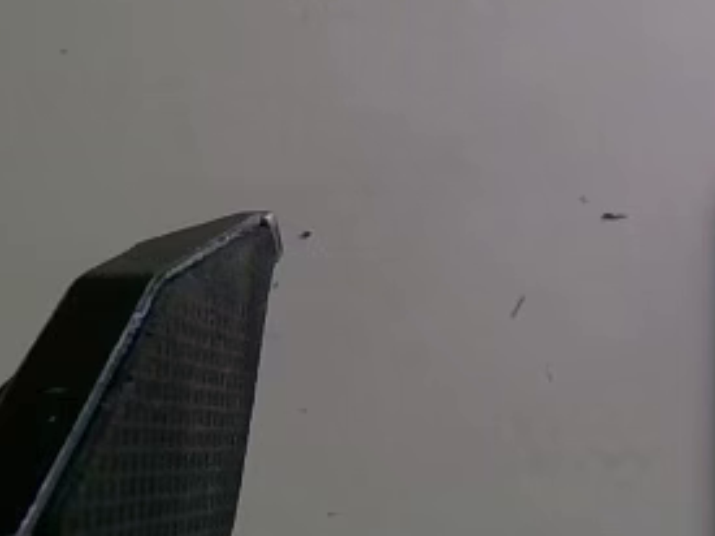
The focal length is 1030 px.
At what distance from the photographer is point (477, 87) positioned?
26.5 centimetres

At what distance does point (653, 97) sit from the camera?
0.893ft

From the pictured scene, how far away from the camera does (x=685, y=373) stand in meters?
0.234

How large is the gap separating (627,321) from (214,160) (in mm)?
104

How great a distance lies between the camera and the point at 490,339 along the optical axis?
0.232 meters

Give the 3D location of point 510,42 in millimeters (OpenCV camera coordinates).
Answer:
(42, -61, 273)

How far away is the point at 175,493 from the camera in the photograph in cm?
7.8

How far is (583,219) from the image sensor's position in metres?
0.250

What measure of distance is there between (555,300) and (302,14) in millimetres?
99

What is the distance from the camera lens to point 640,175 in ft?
0.852

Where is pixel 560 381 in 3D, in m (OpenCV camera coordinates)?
(0.046, 0.025, 0.229)

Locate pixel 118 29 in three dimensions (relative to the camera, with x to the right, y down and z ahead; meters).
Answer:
(-0.058, -0.058, 0.255)

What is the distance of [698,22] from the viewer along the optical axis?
0.949 feet

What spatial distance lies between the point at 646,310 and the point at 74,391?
0.193 meters

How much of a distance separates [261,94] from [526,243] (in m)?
0.074

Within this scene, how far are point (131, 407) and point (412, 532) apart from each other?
148mm

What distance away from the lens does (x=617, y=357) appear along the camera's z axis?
23.4 centimetres
